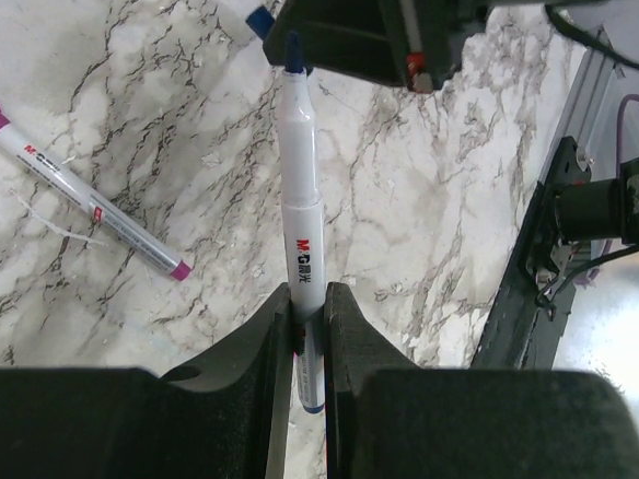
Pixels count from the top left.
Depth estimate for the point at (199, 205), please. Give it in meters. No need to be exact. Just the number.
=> 0.24
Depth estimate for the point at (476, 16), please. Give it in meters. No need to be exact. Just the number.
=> 0.15
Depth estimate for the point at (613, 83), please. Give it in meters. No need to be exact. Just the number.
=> 0.60
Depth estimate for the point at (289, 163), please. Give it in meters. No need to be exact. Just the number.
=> 0.10
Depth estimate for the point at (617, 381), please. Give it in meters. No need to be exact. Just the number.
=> 0.54
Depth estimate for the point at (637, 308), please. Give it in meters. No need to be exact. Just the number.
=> 0.60
